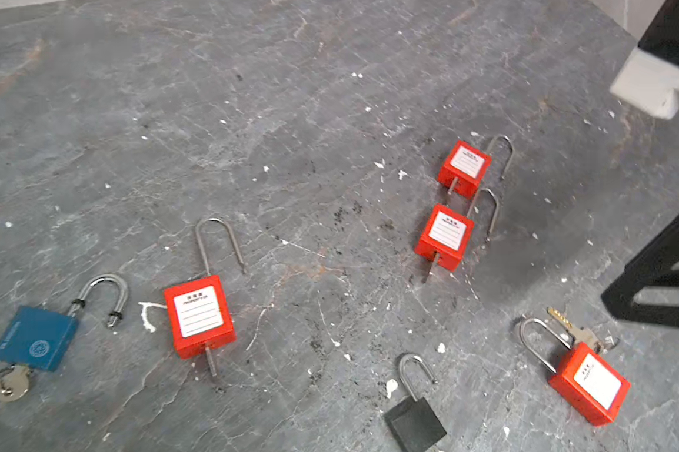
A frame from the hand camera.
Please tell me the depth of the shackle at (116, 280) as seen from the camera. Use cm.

29.3

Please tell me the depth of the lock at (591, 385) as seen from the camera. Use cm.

29.9

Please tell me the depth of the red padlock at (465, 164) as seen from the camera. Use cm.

38.8

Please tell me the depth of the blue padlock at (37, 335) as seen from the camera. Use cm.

25.9

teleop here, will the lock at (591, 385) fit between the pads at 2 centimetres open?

No.

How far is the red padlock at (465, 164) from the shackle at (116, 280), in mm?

317

